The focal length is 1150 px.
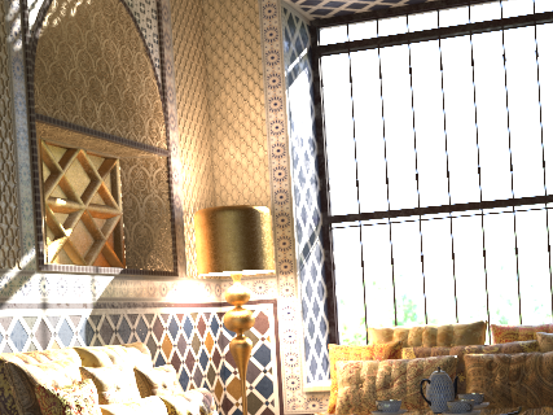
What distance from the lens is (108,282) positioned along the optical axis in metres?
9.63

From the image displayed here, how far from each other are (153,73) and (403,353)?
3515 mm

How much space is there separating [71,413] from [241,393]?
142 inches

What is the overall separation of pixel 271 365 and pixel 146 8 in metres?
3.70

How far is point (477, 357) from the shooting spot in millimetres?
10300

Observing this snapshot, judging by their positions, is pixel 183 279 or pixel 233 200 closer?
pixel 183 279

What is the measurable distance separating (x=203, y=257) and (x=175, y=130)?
1.32 metres

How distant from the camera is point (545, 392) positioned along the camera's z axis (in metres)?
9.93

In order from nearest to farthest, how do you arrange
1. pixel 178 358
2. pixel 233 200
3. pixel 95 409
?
1. pixel 95 409
2. pixel 178 358
3. pixel 233 200

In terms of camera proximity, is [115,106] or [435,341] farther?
[435,341]

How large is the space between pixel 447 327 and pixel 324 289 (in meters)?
1.93

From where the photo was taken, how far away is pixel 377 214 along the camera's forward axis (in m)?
12.4

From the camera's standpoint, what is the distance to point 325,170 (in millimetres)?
12630

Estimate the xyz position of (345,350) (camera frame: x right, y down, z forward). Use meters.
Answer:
(0.66, 1.38, 10.96)

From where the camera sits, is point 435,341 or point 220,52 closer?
point 435,341

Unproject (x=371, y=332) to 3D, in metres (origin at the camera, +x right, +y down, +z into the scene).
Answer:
(0.93, 1.22, 11.16)

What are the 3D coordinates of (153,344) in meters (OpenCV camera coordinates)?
(-1.12, 1.24, 10.33)

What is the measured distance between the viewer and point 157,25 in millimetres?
11118

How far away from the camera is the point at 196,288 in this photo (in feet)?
37.2

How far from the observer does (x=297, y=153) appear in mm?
11994

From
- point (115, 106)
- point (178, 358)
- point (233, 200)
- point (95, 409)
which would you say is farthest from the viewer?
point (233, 200)

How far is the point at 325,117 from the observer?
13.1 m

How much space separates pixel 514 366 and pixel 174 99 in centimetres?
414
